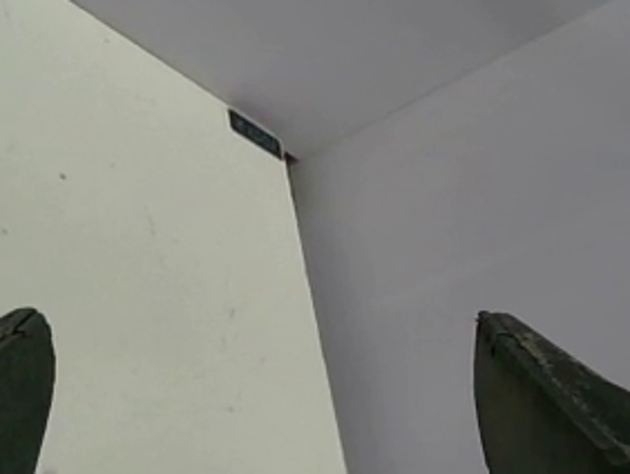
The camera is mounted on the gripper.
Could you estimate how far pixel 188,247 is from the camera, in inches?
The camera is 34.7 in from pixel 188,247.

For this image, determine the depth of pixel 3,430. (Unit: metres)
Roughly 0.123 m.

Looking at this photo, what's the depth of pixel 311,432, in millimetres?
It's 937 mm away.

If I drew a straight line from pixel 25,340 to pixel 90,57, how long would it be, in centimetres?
My estimate is 77.7 cm.

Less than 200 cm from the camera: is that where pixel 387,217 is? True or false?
true

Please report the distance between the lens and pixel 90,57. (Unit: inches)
It's 34.0 in away.

